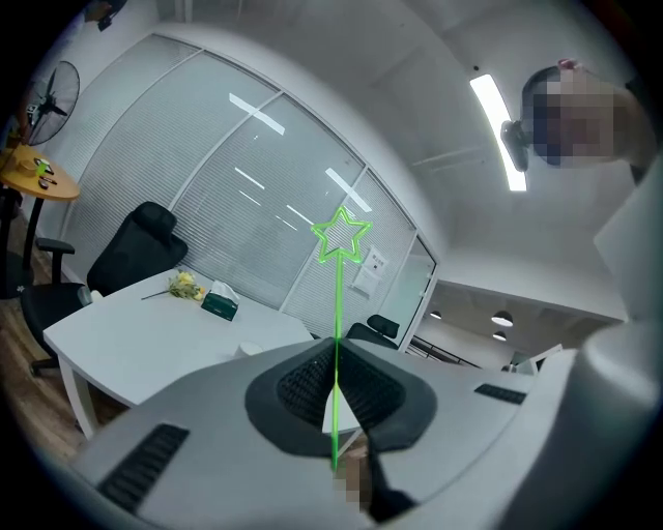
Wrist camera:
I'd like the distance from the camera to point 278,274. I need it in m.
about 1.180 m
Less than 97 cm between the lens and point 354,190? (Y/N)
N
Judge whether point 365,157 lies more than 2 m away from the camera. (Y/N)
N
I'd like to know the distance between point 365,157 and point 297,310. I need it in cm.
about 159.6 cm
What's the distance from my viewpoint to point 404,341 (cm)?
about 224.5 cm
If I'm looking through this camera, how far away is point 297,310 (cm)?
about 128.7 cm
